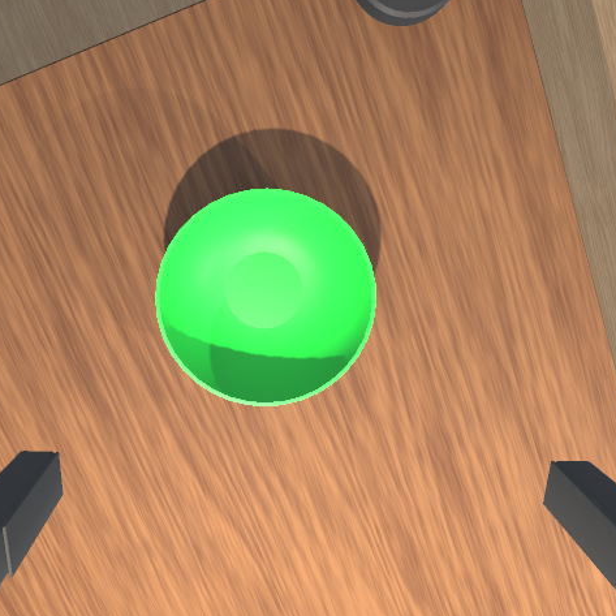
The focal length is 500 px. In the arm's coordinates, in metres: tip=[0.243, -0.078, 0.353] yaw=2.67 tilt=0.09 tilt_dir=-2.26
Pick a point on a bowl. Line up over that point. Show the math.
Bowl: pixel (266, 297)
Where the gripper would land: (263, 281)
Error right in the picture ≈ 0.003 m
Error up in the picture ≈ -0.014 m
Picture right, in the arm's axes = (cos(yaw), sin(yaw)) = (cos(2.67), sin(2.67)) = (-0.891, 0.454)
Picture up, in the arm's axes = (-sin(yaw), cos(yaw)) = (-0.454, -0.891)
Move = error right × picture right + error up × picture up = 0.003 × (-0.891, 0.454) + (-0.014) × (-0.454, -0.891) = (0.004, 0.014) m
Goal = tip + move = (0.243, -0.078) + (0.004, 0.014) = (0.247, -0.064) m
Distance to move = √(0.004² + 0.014²) = 0.015 m
Lined up to begin with (within 0.02 m)? 0.015 < 0.02, so yes
